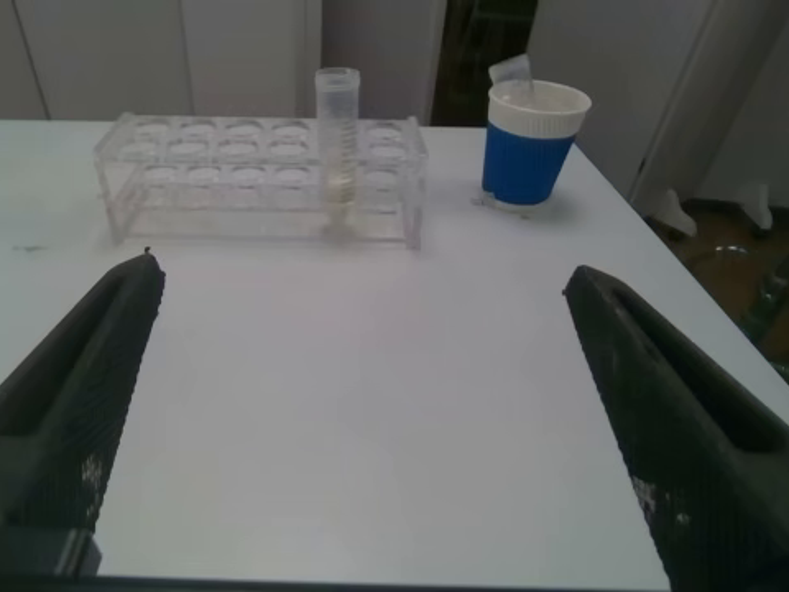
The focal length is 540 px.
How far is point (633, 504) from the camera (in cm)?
25.2
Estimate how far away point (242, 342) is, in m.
0.332
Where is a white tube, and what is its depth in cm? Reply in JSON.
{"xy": [337, 147], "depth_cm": 37.9}
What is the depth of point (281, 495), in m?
0.253
